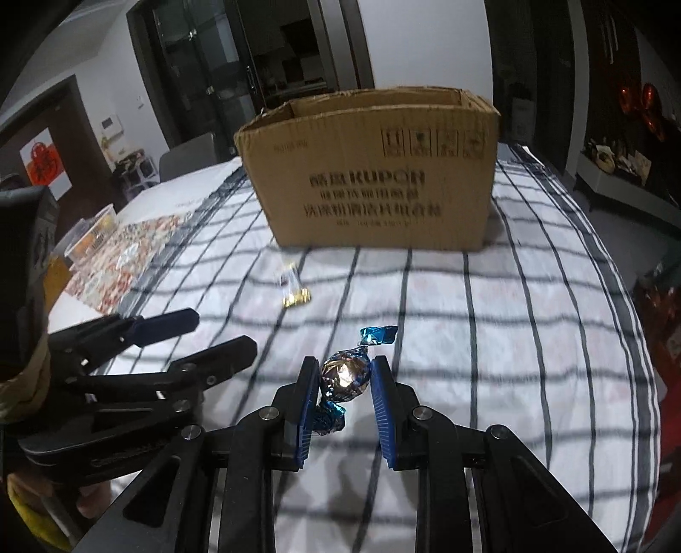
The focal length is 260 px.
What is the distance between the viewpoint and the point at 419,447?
0.224 ft

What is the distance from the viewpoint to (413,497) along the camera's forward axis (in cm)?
12.5

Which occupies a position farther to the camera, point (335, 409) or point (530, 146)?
point (530, 146)

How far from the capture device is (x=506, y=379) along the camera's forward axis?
0.16m

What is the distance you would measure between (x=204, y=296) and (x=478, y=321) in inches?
11.58

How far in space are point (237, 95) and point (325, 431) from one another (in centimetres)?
186.2

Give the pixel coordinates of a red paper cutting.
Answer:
(41,160)

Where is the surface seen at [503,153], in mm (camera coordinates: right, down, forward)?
(339, -298, 427)

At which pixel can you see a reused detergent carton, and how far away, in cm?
[375, 179], 21.2 cm

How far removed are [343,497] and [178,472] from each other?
0.13 m

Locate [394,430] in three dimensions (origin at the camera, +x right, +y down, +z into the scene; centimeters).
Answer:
(1.6, 4.3, 7.4)

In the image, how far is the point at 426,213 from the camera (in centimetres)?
22.8

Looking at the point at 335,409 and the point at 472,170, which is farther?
the point at 472,170

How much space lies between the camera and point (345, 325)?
0.23 metres

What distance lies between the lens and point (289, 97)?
2679 millimetres

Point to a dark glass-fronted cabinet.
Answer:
[204,72]

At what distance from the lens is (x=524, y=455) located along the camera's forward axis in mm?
53

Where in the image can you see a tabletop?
[532, 298]

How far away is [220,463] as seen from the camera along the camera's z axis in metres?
0.06

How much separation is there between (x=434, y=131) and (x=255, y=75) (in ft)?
5.32

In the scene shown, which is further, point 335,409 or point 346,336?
point 346,336
